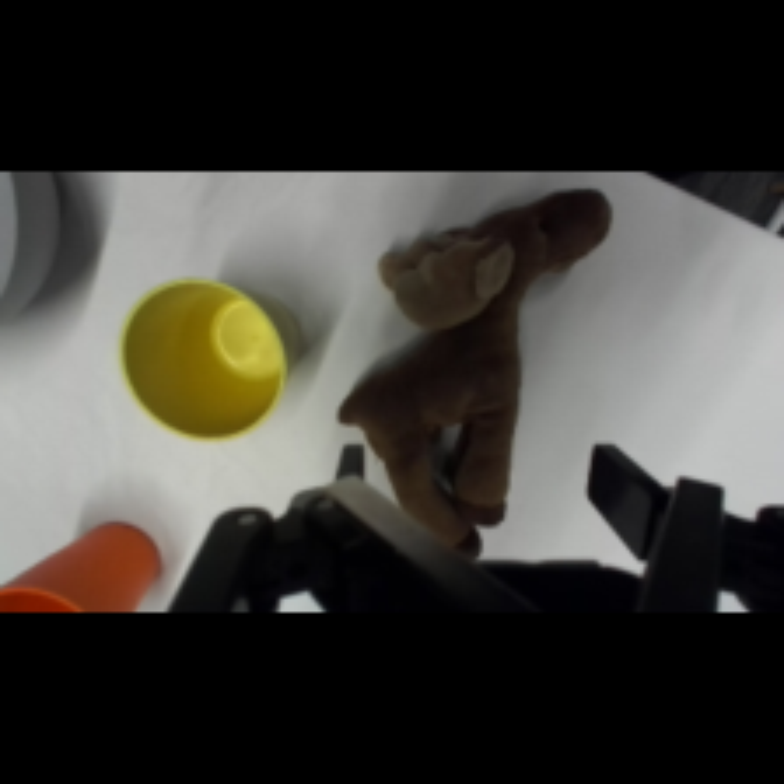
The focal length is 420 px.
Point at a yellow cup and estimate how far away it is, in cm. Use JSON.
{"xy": [201, 358], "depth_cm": 25.3}
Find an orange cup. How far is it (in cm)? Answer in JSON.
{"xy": [113, 568], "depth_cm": 27.0}
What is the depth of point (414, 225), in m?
0.25
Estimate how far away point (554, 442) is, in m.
0.29
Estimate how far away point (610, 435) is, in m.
0.29
